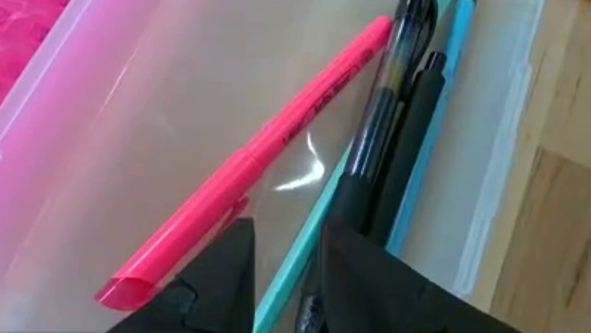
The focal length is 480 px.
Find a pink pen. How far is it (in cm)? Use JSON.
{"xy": [263, 158], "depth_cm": 15.7}
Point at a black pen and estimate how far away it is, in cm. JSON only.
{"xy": [385, 84], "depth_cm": 16.5}
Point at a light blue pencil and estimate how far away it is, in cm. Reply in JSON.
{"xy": [444, 84], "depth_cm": 16.7}
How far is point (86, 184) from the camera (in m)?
0.161
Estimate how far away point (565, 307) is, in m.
0.154
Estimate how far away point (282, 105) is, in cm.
17.2
